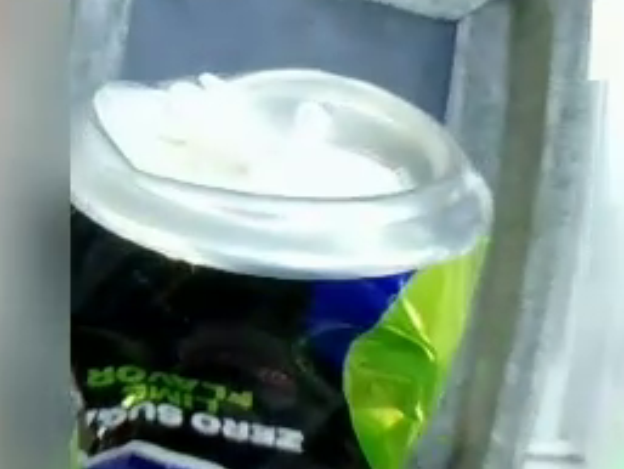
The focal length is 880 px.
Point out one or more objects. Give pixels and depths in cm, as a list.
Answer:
- black can [253,319]: 10.1 cm

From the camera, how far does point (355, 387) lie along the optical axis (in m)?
0.10

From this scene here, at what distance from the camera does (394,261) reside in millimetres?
102

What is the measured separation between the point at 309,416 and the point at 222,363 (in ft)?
0.04

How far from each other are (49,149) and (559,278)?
23.1cm

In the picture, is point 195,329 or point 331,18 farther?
point 331,18

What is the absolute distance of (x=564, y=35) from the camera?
0.36m

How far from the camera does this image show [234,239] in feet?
0.33

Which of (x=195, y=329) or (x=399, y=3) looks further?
(x=399, y=3)

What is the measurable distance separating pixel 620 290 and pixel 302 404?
0.54 m

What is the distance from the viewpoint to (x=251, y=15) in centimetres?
39.2

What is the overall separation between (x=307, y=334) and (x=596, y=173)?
0.53 metres

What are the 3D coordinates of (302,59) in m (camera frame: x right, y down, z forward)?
(-0.004, -0.080, 0.401)

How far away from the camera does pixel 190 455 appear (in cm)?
10.3

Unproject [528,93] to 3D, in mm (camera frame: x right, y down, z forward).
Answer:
(99, -63, 389)

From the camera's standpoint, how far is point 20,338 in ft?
1.26

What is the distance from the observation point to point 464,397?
0.40 metres
